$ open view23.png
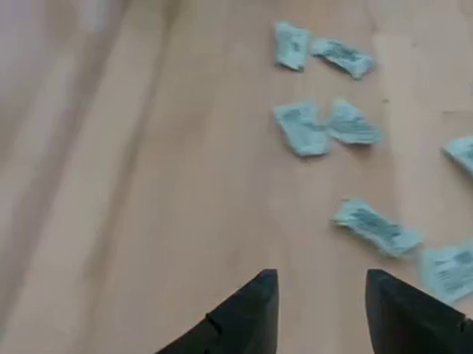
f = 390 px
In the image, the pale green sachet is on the right.
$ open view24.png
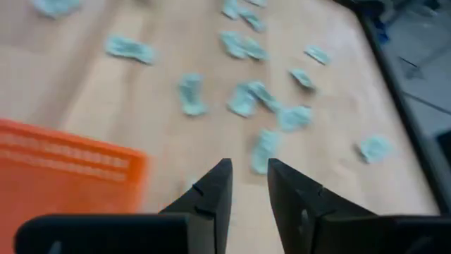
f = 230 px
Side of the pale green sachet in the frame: left.
